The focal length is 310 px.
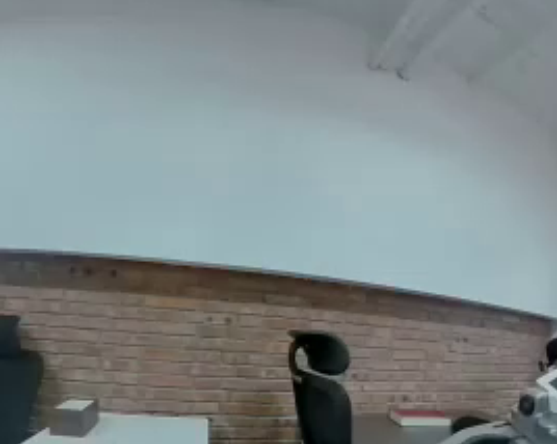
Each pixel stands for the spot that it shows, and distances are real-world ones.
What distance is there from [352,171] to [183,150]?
2.674ft

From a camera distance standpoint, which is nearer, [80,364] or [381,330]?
[80,364]

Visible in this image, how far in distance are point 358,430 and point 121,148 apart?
1642 mm

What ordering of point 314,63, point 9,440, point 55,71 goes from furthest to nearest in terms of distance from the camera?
point 314,63 → point 55,71 → point 9,440

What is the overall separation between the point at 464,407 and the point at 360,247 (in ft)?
4.127

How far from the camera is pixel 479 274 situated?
1685 mm

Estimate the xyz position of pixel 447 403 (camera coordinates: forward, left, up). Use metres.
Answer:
(1.540, -1.054, -1.022)

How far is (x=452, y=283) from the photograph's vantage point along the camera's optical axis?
1608mm

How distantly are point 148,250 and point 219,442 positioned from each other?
933mm

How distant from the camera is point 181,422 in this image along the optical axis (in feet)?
3.527

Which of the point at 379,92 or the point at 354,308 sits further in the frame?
the point at 379,92

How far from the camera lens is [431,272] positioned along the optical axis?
5.208ft

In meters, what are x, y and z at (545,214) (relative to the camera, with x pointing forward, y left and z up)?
(2.066, -2.001, 0.197)

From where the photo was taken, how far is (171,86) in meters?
1.548

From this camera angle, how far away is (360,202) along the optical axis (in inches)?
62.82

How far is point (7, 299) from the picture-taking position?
1.147 metres

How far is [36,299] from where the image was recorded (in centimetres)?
118.3

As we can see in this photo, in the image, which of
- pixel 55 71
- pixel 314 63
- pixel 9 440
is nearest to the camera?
pixel 9 440

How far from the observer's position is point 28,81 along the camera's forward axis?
138.8cm

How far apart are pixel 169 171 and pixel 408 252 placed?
1216mm

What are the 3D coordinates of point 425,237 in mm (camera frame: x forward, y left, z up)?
(1643, -783, -53)

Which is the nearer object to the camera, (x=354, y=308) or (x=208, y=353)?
(x=208, y=353)

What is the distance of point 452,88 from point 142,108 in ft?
6.460
